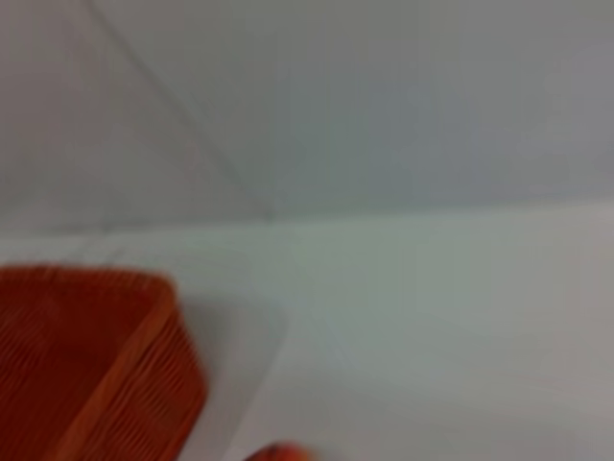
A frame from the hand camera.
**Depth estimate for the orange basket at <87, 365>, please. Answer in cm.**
50.3 cm.

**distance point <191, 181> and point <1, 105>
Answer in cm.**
21.1 cm.

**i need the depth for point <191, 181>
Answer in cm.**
57.2 cm.

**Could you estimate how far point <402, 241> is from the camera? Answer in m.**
0.450 m.

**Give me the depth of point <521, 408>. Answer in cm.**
32.5 cm.

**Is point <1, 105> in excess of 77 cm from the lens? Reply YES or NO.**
NO.

